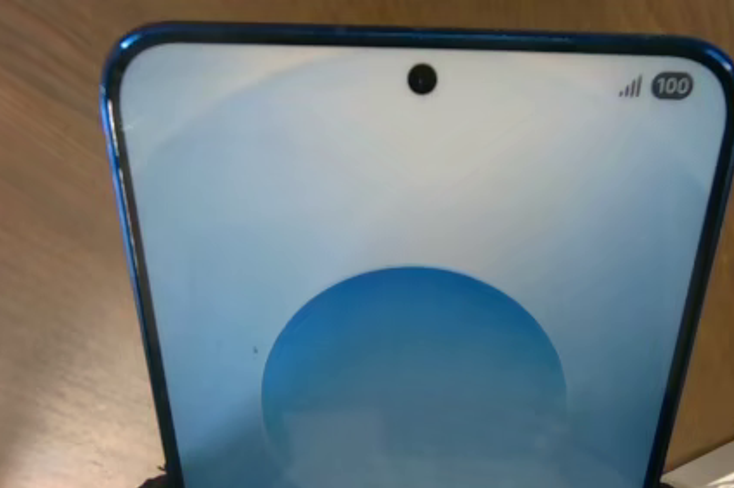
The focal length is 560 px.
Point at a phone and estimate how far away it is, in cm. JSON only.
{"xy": [421, 201], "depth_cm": 7.0}
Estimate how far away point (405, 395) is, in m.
0.08
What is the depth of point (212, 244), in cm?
7.3
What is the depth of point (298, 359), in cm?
7.8
